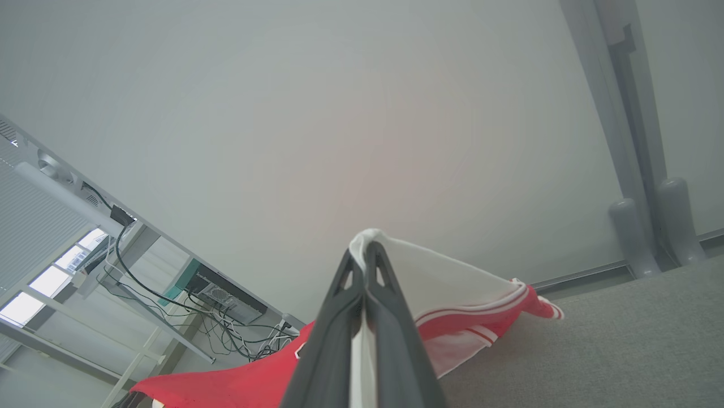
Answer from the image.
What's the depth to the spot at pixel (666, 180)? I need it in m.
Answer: 0.418 metres
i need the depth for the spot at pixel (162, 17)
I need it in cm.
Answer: 42.3 centimetres
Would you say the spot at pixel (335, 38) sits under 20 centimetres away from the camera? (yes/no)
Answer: no
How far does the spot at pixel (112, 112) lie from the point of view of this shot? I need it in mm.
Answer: 547 millimetres
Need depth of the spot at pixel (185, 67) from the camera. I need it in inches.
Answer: 18.3 inches
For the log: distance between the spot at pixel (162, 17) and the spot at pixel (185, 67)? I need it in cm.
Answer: 7.5 centimetres
